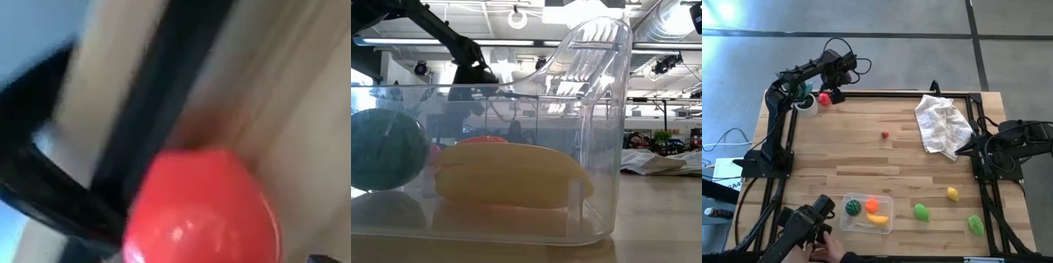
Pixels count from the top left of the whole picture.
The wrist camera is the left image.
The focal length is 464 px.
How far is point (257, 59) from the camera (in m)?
0.166
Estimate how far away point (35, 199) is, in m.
0.179
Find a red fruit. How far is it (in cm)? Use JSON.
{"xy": [201, 227], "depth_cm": 15.5}
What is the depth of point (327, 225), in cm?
19.5
